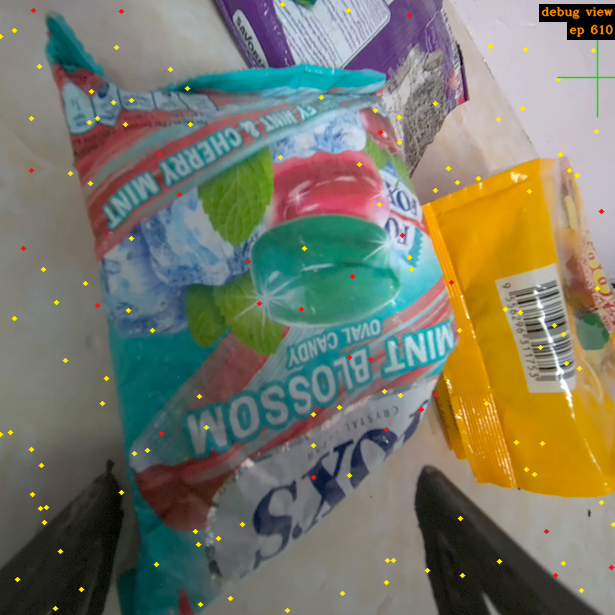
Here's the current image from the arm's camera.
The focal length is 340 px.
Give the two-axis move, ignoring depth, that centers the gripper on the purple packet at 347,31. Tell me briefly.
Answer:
The offset is 1.5 in to the right and 4.5 in up.
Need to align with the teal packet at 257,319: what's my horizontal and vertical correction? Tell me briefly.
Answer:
0.0 in to the left and 1.6 in up should do it.
